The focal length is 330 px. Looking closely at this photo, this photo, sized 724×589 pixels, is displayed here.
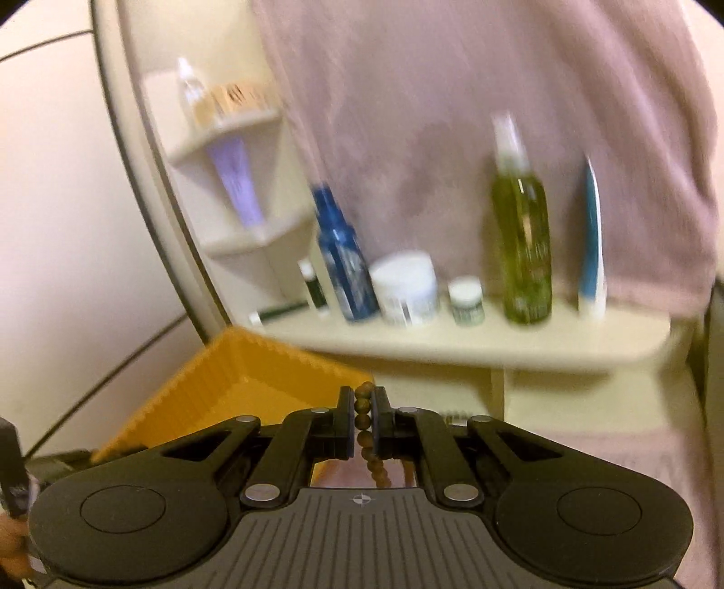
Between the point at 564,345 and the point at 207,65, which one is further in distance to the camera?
the point at 207,65

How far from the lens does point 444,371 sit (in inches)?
16.56

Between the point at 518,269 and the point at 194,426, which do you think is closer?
the point at 518,269

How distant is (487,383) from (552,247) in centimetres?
18.2

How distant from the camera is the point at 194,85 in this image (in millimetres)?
324

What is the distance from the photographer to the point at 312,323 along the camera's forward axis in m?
0.422

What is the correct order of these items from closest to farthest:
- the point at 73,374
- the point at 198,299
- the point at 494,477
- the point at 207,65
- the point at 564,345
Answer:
the point at 494,477, the point at 564,345, the point at 207,65, the point at 73,374, the point at 198,299

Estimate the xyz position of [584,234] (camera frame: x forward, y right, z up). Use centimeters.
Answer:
(25.2, 20.1, 7.3)

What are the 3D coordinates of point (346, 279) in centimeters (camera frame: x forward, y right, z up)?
(35.8, -1.6, 3.7)

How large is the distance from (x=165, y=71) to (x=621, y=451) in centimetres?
67.8

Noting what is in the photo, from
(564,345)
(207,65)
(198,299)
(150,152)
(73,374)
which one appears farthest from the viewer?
(198,299)

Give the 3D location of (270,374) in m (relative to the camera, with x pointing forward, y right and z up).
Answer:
(0.425, -0.117, -0.077)

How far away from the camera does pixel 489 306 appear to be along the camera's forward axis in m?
0.331

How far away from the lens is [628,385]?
0.293 m

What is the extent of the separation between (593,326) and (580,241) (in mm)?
78

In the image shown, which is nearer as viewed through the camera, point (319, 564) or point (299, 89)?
point (319, 564)

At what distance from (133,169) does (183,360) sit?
1.248 feet

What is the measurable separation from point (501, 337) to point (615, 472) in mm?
246

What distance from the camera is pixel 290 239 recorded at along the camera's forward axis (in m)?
0.450

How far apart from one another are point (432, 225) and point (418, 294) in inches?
2.81

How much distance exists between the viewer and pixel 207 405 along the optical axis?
396mm

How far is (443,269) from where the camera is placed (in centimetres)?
34.7

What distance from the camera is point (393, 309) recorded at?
1.098ft
